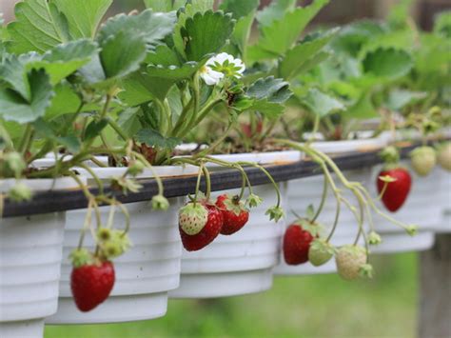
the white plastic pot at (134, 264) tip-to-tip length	0.14m
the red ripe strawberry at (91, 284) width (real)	0.03m
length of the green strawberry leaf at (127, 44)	0.07m
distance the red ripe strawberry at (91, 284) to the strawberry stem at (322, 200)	0.42m
